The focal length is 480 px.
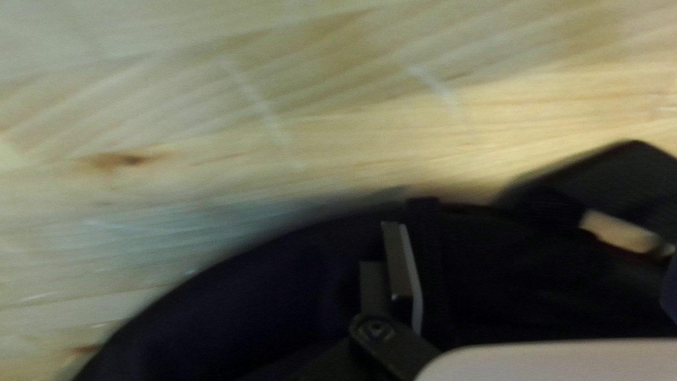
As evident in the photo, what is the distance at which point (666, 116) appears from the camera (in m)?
0.144

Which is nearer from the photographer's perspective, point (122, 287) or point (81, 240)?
point (81, 240)

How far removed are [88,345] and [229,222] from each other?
0.150m

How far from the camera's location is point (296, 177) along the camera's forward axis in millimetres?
153

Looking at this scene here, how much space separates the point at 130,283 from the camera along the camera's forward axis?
20.2cm

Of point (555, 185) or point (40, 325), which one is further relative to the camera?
point (40, 325)

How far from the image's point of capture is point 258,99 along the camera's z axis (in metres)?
0.125

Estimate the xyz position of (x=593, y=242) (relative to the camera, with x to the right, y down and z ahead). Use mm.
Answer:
(91, 19, 170)

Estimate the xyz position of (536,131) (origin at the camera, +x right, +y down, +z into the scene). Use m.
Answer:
(0.060, -0.018, 0.145)

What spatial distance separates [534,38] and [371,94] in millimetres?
41

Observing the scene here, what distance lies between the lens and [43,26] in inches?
4.04

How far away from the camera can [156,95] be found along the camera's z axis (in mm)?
121

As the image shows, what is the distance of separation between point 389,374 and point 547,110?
89mm

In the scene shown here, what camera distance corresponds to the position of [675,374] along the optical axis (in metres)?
0.074

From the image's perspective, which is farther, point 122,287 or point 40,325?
point 40,325

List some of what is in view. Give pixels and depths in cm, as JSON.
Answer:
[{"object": "backpack", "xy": [271, 288], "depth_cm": 17.7}, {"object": "black strap", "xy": [642, 180], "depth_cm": 15.6}]

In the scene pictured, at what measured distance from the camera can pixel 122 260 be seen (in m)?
0.186

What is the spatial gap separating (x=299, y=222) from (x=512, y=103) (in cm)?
8.3
